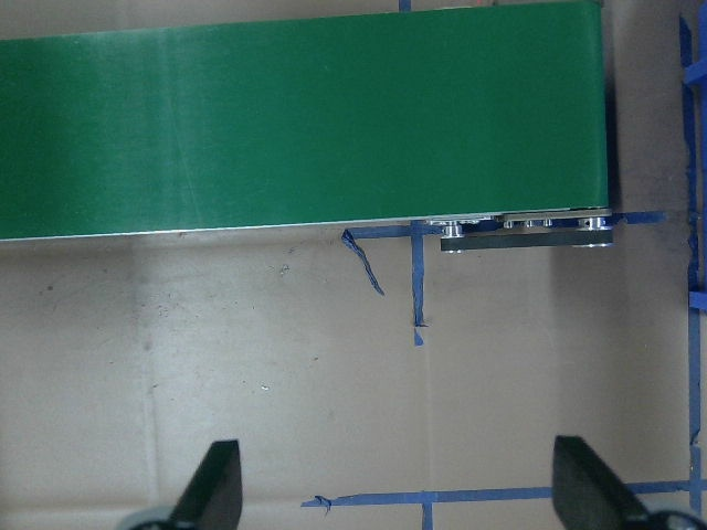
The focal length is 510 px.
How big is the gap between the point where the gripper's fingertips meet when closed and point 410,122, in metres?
0.271

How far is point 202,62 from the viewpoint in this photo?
37.8cm

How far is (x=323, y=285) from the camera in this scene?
45.5 cm

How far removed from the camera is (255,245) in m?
0.455

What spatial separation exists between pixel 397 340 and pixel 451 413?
8.1 cm

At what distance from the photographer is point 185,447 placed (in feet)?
1.526

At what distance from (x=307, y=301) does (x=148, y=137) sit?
18.5 centimetres

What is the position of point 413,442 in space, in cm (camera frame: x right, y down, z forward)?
(5.2, 15.8, 45.9)

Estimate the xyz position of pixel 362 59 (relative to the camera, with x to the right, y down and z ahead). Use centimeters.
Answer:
(0.5, -15.0, 37.4)

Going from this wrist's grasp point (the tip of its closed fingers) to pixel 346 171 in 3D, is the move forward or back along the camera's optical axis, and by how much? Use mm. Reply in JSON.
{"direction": "forward", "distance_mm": 218}

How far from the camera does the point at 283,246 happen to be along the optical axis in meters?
0.454

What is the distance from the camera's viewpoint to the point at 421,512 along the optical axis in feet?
1.512

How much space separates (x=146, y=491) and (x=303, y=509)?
144 millimetres

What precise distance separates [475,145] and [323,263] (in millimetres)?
165

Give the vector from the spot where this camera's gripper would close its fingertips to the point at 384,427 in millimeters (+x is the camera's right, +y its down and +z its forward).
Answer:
(14, 88, 299)

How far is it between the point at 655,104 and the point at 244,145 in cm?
34.7

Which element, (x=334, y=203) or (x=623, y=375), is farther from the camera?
(x=623, y=375)

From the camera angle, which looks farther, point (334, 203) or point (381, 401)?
point (381, 401)

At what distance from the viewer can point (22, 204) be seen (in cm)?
38.6

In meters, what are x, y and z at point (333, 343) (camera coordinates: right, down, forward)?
(-0.020, 0.070, 0.457)

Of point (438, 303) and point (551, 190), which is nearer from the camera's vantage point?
point (551, 190)

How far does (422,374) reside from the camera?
17.95 inches

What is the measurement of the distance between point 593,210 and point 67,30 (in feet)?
1.527

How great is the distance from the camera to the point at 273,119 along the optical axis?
37.8 centimetres

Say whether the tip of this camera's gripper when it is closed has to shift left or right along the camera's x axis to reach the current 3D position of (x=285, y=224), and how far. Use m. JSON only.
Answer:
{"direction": "left", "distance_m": 0.064}
